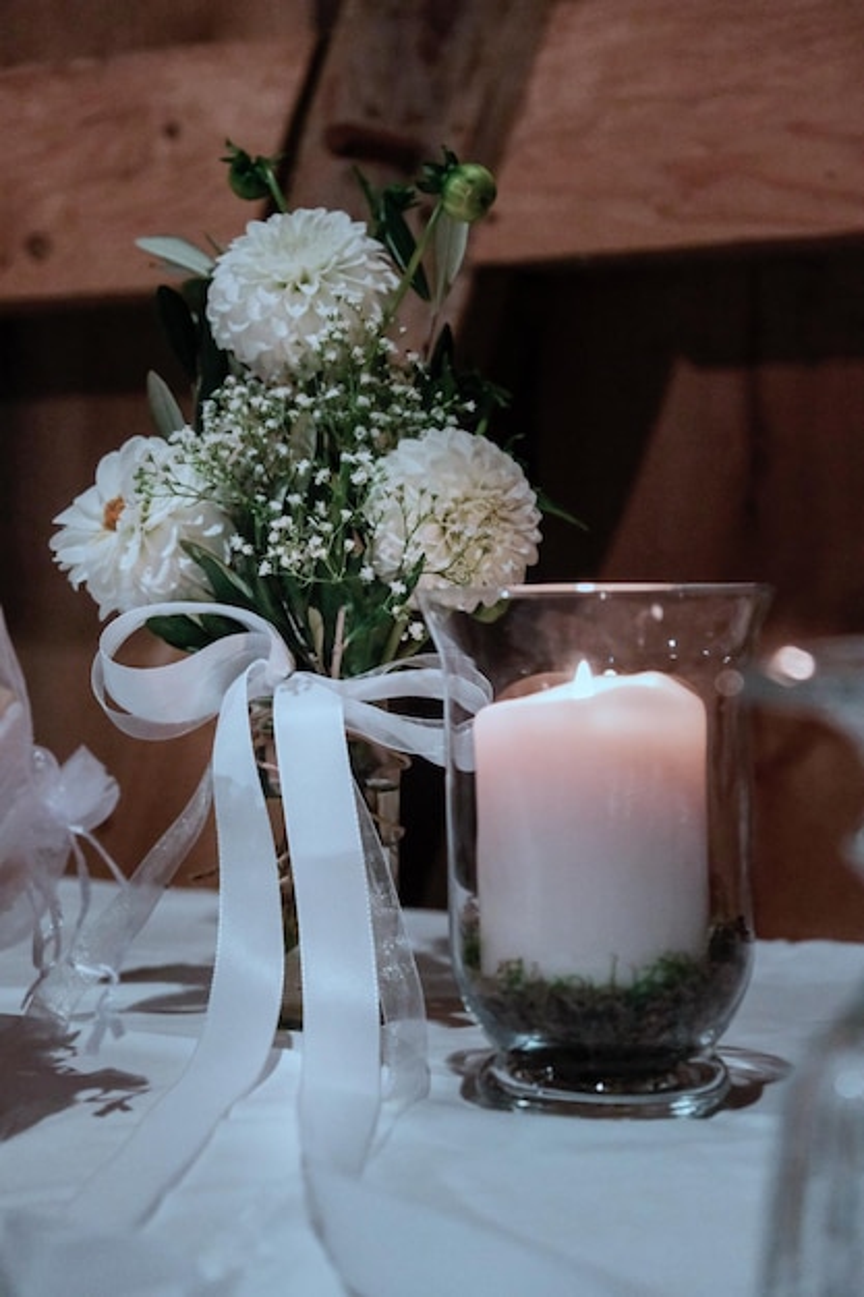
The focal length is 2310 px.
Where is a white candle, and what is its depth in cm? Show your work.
Pixel: (591, 827)
Endpoints: (583, 976), (603, 678)
Size in the image = √((603 − 583)² + (976 − 678)²) = 299 px
True size ≈ 9.9 cm
Depth = focal length × true size ÷ size in the image = 2310 × 9.9 ÷ 299 = 76.5 cm
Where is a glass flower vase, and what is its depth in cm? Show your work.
Pixel: (599, 838)
Endpoints: (599, 585), (603, 1115)
Size in the image = √((603 − 599)² + (1115 − 585)²) = 530 px
True size ≈ 17.7 cm
Depth = focal length × true size ÷ size in the image = 2310 × 17.7 ÷ 530 = 77.1 cm
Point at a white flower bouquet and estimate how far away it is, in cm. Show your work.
Pixel: (313, 436)
Endpoints: (197, 647), (446, 154)
Size in the image = √((446 − 197)² + (647 − 154)²) = 552 px
True size ≈ 21.1 cm
Depth = focal length × true size ÷ size in the image = 2310 × 21.1 ÷ 552 = 88.3 cm
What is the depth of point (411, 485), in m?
0.85
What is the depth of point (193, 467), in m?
0.88
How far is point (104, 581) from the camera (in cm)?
89.0
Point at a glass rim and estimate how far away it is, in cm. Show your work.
Pixel: (599, 589)
Endpoints: (421, 593), (769, 585)
Size in the image = √((769 − 421)² + (593 − 585)²) = 348 px
True size ≈ 11.8 cm
Depth = focal length × true size ÷ size in the image = 2310 × 11.8 ÷ 348 = 78.3 cm
